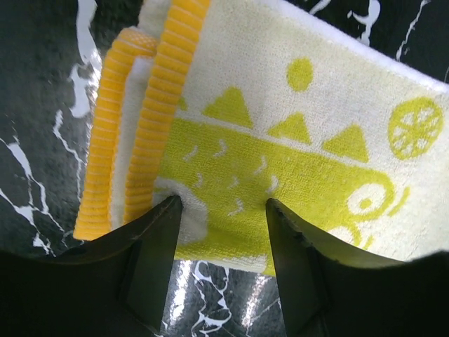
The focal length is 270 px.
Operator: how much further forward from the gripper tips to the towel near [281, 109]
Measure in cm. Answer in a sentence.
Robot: Along where the gripper points, the separation between its tips and the towel near [281, 109] is 2.8 cm.
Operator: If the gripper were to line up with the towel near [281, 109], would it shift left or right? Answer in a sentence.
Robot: The lateral correction needed for the towel near [281, 109] is to the right.
